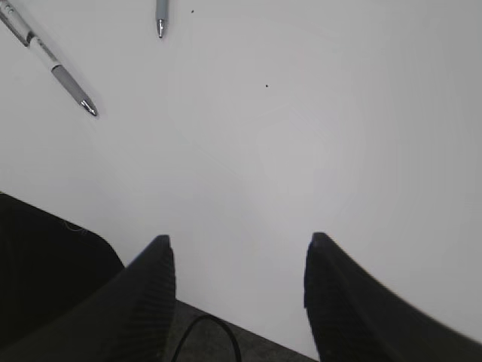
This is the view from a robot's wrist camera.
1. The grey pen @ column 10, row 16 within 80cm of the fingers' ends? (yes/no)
yes
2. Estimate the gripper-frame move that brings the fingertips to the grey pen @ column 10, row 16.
left 20.7cm, up 5.7cm and forward 27.9cm
